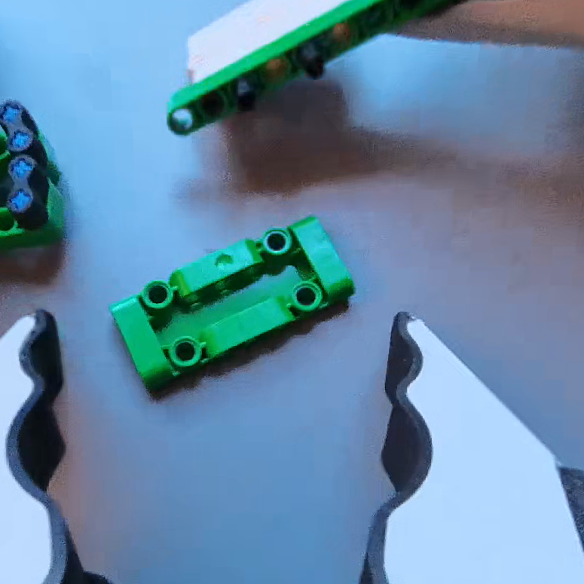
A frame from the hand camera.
**Question:** what is distance of the spot at pixel <131, 74> to the camera
a. 3.9 in b. 7.0 in c. 12.6 in
**Answer:** b.

**Question:** Report the point-to-point distance between the spot at pixel <552, 11> and the spot at pixel <394, 568>.
a. 35.8 in b. 18.7 in c. 5.1 in d. 9.7 in
**Answer:** c.

**Question:** what depth is the spot at pixel <552, 11> at
a. 1.5 in b. 3.0 in c. 5.9 in
**Answer:** c.

**Question:** Tell me the depth offset from the spot at pixel <302, 417> to the spot at pixel <102, 22>.
a. 2.4 in b. 1.5 in c. 3.7 in
**Answer:** b.

